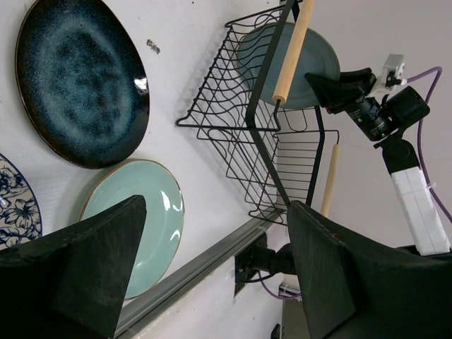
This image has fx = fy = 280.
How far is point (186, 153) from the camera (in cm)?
51.1
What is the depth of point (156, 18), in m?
0.422
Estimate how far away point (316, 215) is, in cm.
11.3
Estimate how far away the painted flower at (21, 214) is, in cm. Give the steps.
True size: about 2.9 cm
Endpoints: (20, 199), (22, 228)
Apparent size = sqrt((22 - 20)^2 + (228 - 199)^2) = 29 px
Distance = focal length * true size / apparent size = 280 * 2.9 / 29 = 28.0 cm
